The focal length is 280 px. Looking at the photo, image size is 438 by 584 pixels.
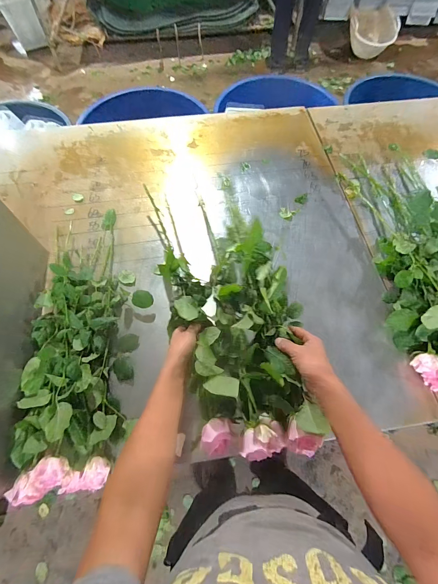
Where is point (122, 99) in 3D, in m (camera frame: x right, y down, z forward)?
(-0.462, -0.916, 1.352)

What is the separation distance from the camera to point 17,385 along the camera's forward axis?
0.517m

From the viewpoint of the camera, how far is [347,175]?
0.843 meters

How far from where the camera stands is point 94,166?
824mm

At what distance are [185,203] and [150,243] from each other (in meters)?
0.156

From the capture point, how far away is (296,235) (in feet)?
2.402

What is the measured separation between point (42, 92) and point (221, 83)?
4.464 ft

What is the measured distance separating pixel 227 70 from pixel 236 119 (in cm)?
189.8

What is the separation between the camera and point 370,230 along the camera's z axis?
75.8 cm

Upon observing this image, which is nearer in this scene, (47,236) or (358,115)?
(47,236)

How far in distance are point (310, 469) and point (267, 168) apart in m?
1.180

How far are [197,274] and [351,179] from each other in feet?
1.774

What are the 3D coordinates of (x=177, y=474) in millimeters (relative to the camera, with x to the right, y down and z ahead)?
(-177, 770, 1192)

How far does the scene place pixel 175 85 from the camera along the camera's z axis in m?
2.203

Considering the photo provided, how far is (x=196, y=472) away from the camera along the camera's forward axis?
3.824 ft

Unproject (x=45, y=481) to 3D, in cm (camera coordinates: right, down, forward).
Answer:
(-27.5, 29.9, 44.8)

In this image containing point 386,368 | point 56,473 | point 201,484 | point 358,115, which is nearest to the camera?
point 56,473

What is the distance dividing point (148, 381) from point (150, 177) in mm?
566

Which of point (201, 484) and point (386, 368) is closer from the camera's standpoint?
point (386, 368)

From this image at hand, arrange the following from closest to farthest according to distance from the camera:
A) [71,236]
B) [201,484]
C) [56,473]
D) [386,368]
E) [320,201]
1. [56,473]
2. [386,368]
3. [71,236]
4. [320,201]
5. [201,484]

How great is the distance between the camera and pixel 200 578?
0.825 ft

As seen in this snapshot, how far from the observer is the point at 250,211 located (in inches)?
30.09

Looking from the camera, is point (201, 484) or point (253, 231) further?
point (201, 484)
